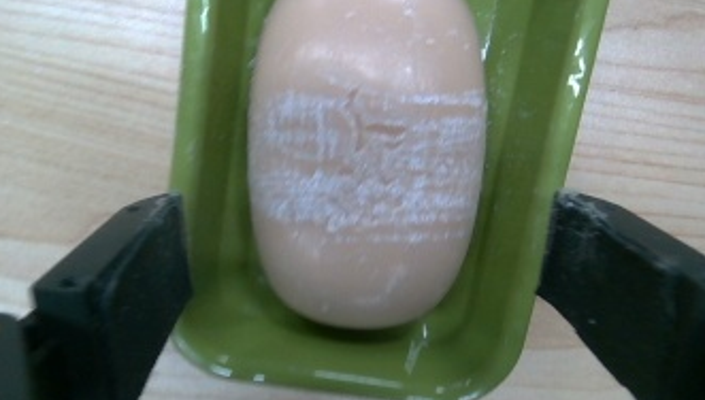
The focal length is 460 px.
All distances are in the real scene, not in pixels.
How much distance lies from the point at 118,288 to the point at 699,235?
0.168m

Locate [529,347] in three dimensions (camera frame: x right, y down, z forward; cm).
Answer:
(5.9, 5.0, 15.6)

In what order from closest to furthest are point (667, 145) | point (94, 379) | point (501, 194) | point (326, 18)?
point (94, 379) < point (326, 18) < point (501, 194) < point (667, 145)

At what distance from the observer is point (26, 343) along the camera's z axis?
6.2 cm

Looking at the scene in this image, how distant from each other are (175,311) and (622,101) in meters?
0.139

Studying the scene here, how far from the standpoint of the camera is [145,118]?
135 millimetres

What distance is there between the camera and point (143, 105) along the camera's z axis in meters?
0.134

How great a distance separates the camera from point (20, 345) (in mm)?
59

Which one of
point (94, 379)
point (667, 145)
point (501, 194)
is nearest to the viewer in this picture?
point (94, 379)

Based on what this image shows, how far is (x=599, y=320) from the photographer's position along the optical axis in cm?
8.2

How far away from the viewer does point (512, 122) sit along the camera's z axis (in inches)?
4.83

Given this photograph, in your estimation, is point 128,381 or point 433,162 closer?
point 128,381

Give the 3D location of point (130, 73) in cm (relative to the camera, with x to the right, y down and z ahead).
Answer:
(-6.4, -3.7, 13.3)

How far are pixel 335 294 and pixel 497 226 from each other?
1.82 inches

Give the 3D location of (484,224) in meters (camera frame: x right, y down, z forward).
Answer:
(0.036, 0.007, 0.129)

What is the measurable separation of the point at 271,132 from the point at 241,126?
0.064ft

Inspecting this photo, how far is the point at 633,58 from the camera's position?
14.1cm

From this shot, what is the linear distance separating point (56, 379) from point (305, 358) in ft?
0.211

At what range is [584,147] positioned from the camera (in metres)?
0.145

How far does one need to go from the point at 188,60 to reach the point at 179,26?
0.036m

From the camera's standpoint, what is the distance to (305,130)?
0.103 m

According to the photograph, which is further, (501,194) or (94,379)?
(501,194)

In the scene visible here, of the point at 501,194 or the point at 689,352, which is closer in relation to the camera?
the point at 689,352
